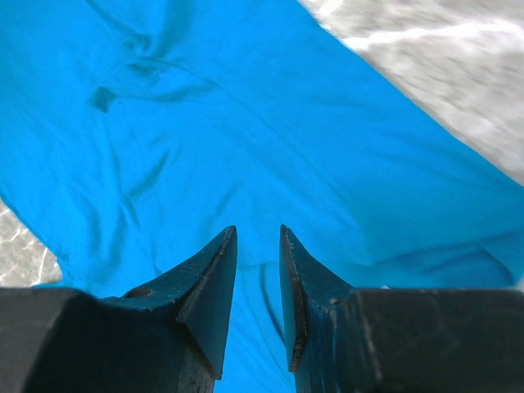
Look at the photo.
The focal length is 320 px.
Question: Distance the end effector must still advance to draw even with the cloth at (x=164, y=123)?
Answer: 11.5 cm

Question: Is the cloth at (x=164, y=123) left or right of the robot hand?
Answer: Left

